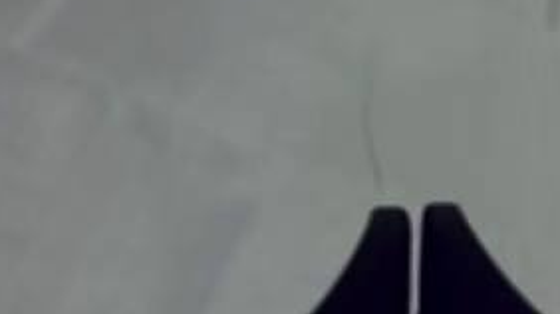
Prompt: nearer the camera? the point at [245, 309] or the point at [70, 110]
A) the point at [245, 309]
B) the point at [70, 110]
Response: A) the point at [245, 309]

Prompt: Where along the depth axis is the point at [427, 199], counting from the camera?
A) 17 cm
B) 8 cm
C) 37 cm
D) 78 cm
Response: C) 37 cm

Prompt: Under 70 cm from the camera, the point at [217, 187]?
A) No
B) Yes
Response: B) Yes

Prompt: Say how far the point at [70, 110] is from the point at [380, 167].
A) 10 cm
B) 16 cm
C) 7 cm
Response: B) 16 cm

